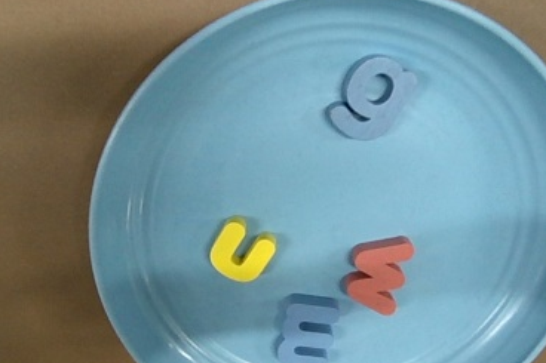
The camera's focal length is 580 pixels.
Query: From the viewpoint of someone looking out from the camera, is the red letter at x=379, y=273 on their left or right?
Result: right
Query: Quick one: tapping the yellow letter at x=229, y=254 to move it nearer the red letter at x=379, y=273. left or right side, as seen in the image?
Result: left
